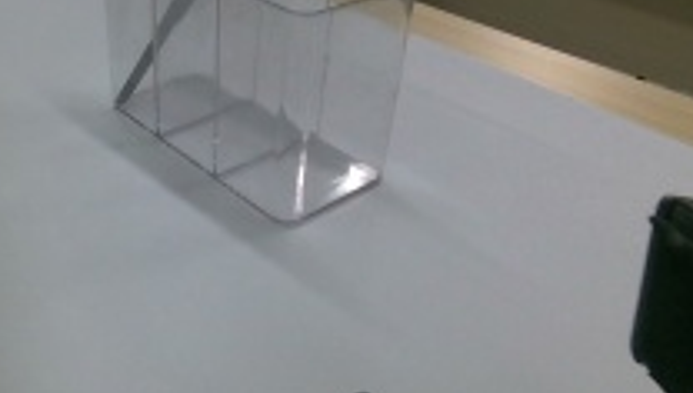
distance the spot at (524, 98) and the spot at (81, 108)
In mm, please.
220
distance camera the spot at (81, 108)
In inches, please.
13.0
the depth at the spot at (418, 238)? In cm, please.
27.9
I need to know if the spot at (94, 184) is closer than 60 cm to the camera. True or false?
true
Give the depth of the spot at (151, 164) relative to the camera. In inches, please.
11.7
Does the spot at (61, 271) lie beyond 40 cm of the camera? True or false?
false
